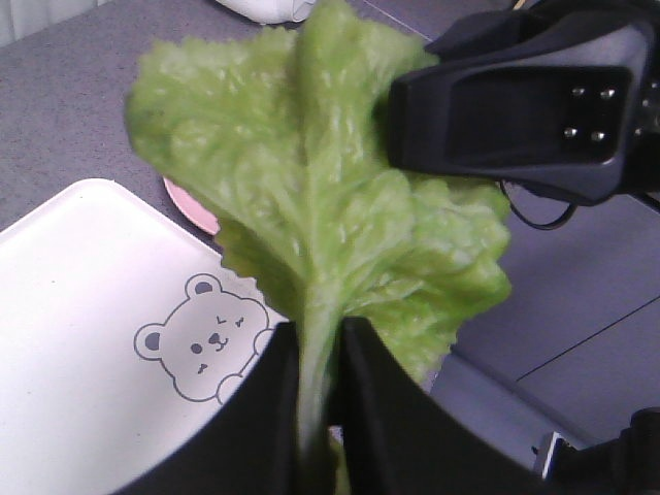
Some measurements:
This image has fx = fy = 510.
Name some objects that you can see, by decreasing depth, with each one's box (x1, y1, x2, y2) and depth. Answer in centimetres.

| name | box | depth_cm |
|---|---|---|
| pink plate | [164, 178, 220, 235] | 53.4 |
| white cutting board | [0, 179, 283, 495] | 45.6 |

